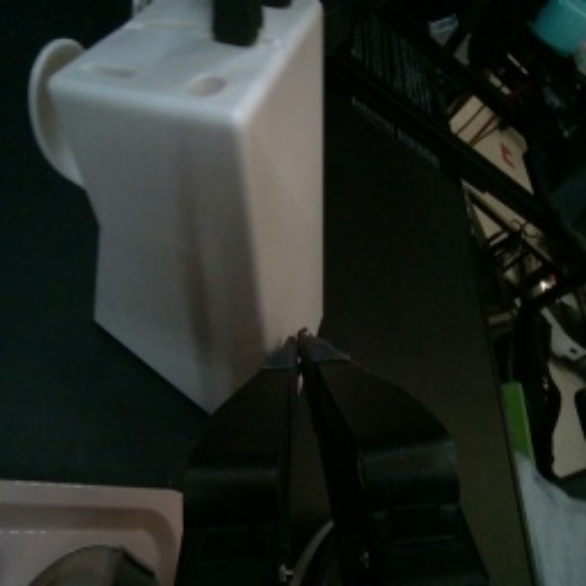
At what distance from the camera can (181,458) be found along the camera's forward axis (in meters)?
0.180

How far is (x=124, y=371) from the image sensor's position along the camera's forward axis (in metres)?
0.182

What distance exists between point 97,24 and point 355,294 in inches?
9.23

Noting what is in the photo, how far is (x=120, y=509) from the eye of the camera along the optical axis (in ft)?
0.505

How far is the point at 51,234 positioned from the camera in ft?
0.613

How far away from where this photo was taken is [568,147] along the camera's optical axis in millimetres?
517

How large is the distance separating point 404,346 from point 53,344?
0.231 metres

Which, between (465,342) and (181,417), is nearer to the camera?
(181,417)

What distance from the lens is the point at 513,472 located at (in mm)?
291

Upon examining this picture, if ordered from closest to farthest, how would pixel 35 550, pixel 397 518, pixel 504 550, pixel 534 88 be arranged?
pixel 397 518, pixel 35 550, pixel 504 550, pixel 534 88

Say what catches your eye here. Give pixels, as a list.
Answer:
- holder [198, 209]

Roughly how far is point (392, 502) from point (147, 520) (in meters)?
0.132

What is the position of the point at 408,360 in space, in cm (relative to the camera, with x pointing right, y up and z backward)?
(8.9, -3.8, -27.9)

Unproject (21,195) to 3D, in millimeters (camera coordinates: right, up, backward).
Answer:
(-143, 39, -186)

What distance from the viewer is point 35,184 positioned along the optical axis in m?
0.192

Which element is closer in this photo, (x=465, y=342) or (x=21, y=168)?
(x=21, y=168)

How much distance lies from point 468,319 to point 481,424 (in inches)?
2.98

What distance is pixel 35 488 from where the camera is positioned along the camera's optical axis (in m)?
0.143
